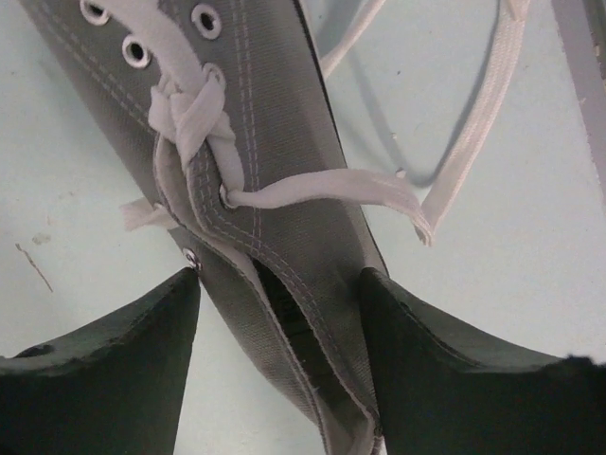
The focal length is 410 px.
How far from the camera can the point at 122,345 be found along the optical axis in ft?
0.260

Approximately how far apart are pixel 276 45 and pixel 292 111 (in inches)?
0.73

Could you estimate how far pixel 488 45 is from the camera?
0.570 feet

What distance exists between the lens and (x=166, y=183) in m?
0.110

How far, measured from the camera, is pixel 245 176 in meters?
0.111

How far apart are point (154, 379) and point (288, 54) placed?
95 millimetres

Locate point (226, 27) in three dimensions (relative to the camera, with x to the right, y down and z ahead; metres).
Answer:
(-0.020, -0.052, 0.105)

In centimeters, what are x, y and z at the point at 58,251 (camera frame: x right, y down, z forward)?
(-10.8, 1.1, 17.3)

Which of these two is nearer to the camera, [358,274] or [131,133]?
[131,133]

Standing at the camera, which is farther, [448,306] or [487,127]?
[448,306]

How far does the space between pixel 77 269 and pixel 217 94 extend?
0.395 ft

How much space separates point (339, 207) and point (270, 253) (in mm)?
31

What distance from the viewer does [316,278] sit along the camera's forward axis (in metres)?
0.129

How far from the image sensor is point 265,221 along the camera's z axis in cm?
11.6

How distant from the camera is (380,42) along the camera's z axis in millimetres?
168

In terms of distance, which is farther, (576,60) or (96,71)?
(576,60)

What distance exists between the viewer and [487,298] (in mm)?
204
